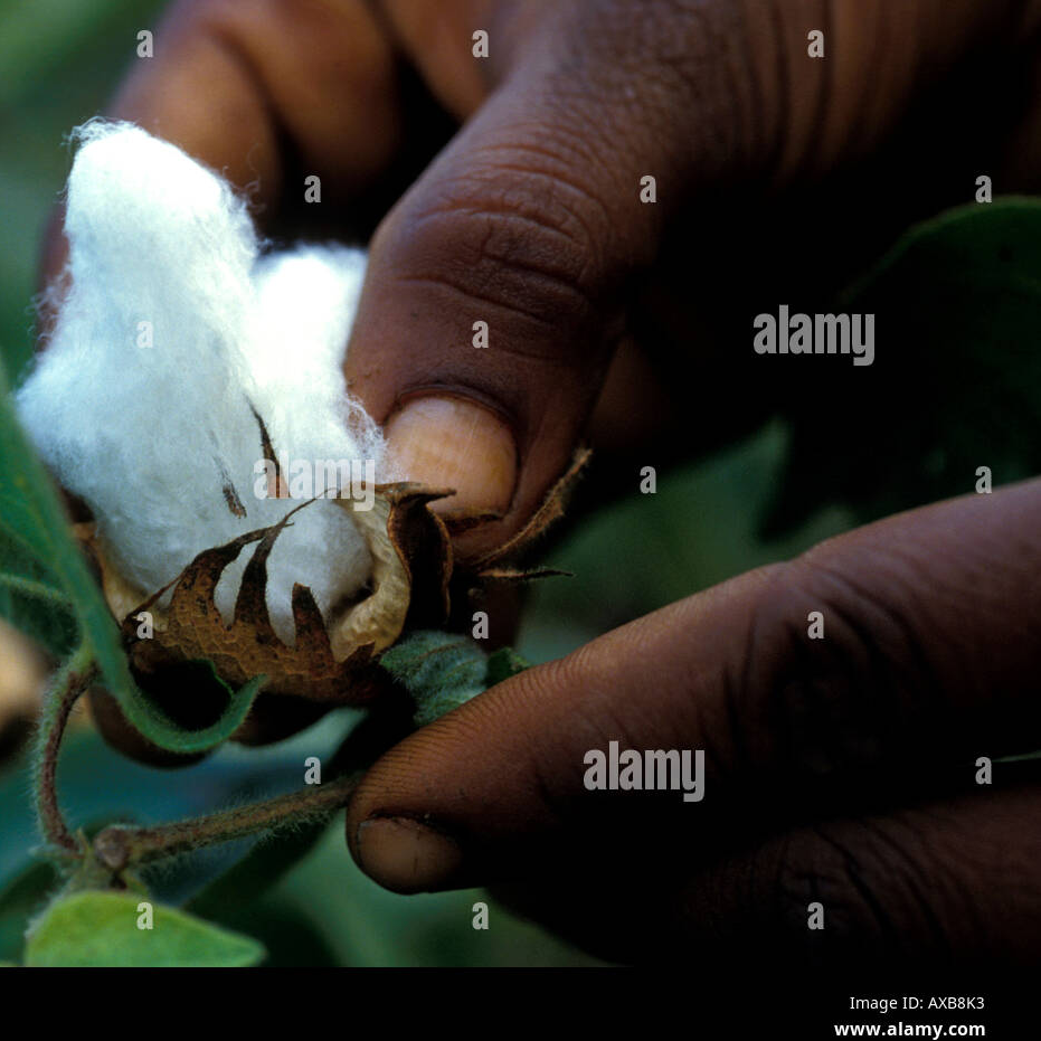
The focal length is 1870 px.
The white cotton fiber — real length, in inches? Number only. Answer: 2.0
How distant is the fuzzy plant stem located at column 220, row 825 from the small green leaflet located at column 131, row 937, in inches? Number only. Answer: 1.0
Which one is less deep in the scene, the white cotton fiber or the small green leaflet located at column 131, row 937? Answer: small green leaflet
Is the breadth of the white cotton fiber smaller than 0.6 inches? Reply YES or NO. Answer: NO
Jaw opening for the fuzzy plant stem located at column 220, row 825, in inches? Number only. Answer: 0.1
